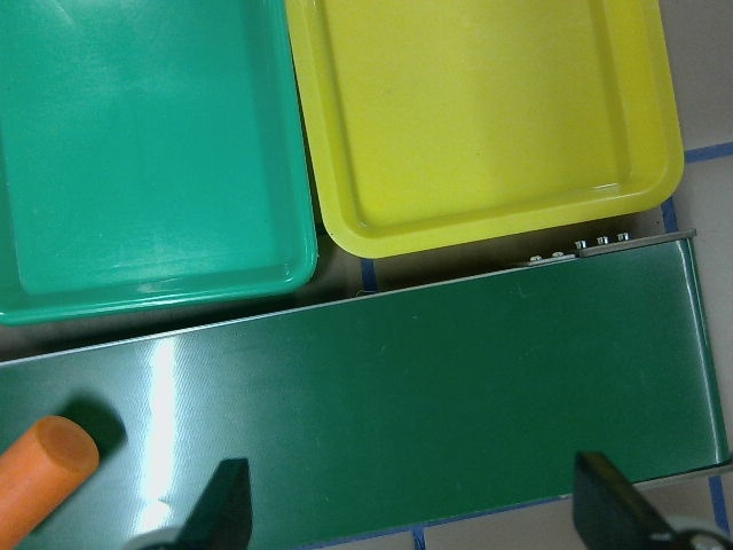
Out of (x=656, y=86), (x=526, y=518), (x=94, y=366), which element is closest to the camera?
(x=94, y=366)

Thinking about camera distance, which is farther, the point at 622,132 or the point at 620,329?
the point at 622,132

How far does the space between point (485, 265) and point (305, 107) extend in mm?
178

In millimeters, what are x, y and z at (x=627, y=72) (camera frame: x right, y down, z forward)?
(189, -148, 393)

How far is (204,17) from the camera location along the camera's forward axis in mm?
401

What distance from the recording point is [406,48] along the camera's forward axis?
15.81 inches

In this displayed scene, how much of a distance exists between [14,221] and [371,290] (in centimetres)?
27.8

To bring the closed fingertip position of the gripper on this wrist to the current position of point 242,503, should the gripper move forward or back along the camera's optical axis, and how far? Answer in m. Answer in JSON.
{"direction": "back", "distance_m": 0.023}

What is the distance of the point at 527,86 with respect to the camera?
403 mm

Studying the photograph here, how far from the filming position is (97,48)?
1.315ft

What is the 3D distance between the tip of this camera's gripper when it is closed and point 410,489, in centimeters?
20.1

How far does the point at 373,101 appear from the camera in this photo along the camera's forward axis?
1.319ft

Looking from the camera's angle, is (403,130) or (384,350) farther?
(403,130)

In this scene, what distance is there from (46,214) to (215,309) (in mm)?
148

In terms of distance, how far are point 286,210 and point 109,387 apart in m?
0.170

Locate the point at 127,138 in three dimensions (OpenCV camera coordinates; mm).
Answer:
(-187, -102, 402)

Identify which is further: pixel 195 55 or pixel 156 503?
pixel 195 55

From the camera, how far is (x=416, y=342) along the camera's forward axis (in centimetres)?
34.4

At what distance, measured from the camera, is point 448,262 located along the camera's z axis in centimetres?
41.0

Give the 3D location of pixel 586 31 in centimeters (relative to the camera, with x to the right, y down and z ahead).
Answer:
(16.3, -18.3, 40.3)

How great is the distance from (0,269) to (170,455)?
0.646 feet

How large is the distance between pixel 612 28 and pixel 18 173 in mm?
463

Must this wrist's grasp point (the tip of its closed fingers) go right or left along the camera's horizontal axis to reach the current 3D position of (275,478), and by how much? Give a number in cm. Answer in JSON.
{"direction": "left", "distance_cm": 7.4}

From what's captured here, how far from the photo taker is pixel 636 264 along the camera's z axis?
34.3cm

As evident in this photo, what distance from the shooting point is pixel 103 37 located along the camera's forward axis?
1.315ft

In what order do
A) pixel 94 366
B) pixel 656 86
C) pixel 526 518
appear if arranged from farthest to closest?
pixel 526 518 > pixel 656 86 > pixel 94 366

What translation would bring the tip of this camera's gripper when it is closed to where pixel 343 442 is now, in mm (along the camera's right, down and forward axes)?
(-30, 51, 184)
